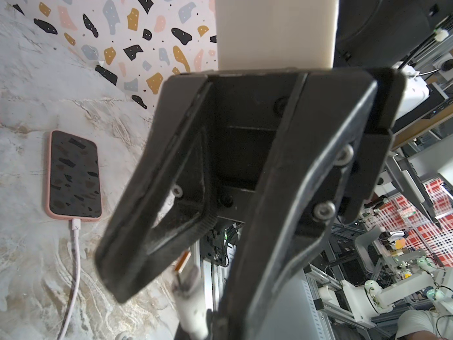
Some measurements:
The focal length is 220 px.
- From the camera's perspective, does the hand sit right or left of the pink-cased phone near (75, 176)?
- Right
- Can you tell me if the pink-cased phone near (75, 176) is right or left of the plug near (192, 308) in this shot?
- Left
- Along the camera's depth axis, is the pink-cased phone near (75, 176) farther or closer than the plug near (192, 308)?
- Farther
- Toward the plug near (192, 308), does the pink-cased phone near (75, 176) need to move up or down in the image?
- Down
